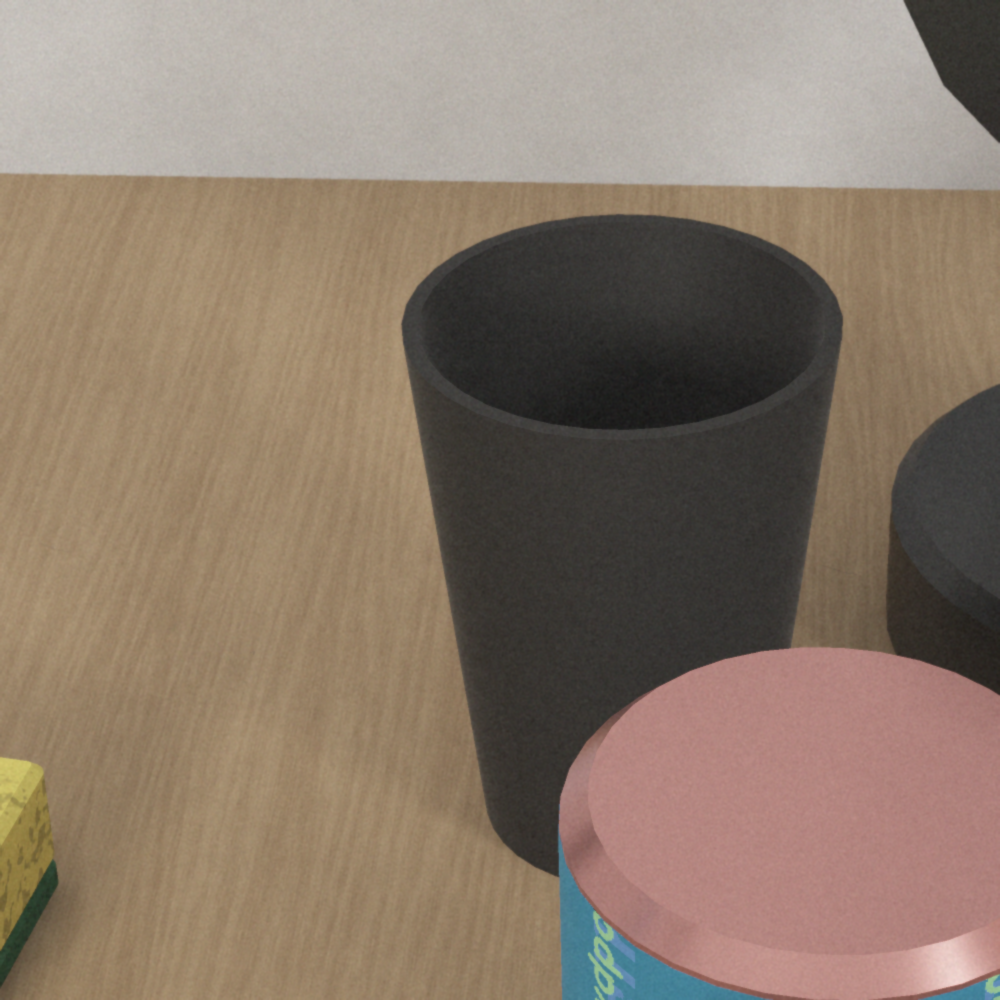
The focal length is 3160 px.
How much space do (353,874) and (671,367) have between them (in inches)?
4.37

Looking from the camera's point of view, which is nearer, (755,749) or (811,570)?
(755,749)

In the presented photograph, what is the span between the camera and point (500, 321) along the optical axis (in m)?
0.57

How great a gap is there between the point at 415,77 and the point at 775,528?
28.8 centimetres

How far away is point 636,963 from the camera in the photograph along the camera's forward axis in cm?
41.4

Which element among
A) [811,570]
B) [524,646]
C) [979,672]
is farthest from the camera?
[811,570]

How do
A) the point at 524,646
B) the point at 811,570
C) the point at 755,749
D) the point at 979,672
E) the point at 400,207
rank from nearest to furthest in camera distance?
the point at 755,749, the point at 524,646, the point at 979,672, the point at 811,570, the point at 400,207

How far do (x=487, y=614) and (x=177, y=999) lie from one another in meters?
0.09

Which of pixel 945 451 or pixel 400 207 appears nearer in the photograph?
pixel 945 451

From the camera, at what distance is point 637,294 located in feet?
1.91

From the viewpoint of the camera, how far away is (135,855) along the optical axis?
1.947 feet

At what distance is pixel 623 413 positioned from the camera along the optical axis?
1.943ft

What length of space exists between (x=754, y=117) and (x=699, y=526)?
0.941 ft

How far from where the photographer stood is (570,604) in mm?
539

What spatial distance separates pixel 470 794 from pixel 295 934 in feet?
0.16

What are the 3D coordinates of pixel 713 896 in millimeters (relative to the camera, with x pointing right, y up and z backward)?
(28, -52, -413)

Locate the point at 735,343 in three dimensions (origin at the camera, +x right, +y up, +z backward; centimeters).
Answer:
(4.3, 2.9, -57.7)

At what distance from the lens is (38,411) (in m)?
0.72

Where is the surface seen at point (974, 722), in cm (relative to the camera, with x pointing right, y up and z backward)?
(6.6, -3.1, -44.2)

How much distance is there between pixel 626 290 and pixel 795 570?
63mm

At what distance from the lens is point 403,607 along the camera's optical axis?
0.66 metres

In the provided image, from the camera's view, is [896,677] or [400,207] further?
[400,207]

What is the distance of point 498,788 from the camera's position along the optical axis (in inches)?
22.98
